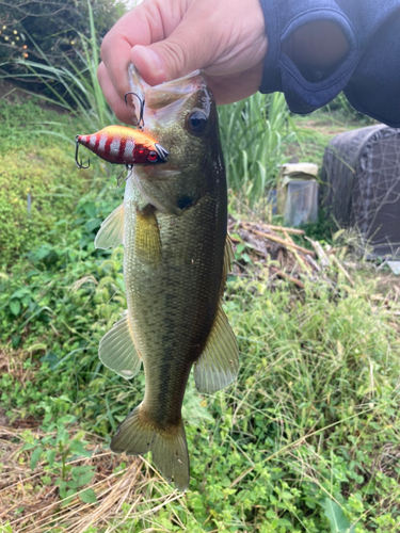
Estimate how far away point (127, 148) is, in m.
0.224
